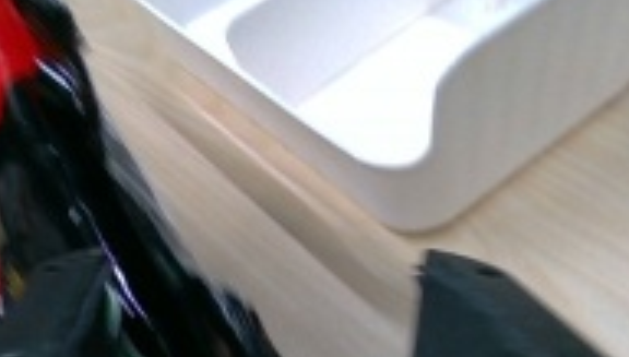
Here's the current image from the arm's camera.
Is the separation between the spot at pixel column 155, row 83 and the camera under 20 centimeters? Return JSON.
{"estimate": false}
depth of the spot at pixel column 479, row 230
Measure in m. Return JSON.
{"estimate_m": 0.291}
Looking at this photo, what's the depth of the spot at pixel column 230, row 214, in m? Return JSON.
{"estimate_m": 0.323}
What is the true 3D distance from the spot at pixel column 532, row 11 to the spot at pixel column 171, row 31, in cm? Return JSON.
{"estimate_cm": 16.8}
